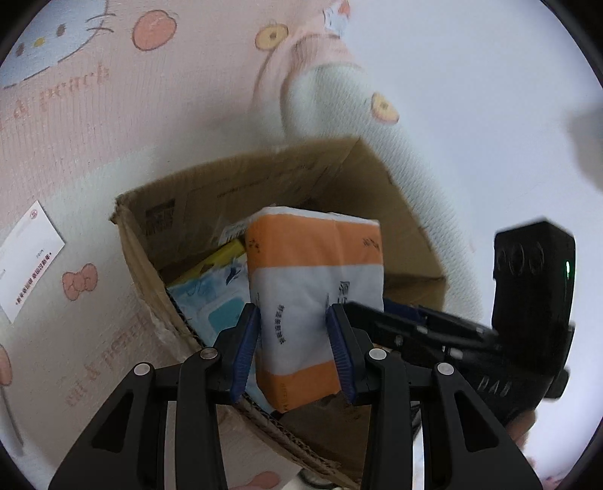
Input: Please tell me the depth of point [340, 297] as seen from the camera. Report lengths in inches.
Output: 5.0
Input: I'd like to know the distance between point [220, 386] and point [150, 232]. Report lengths in inches.
Output: 5.0
Input: What's the camera depth reading for point [215, 375] in inches?
Output: 2.7
Input: Does point [150, 232] lie beyond 10 inches of the camera?
Output: No.
Input: Range to point [170, 193] in inches?
Output: 4.9
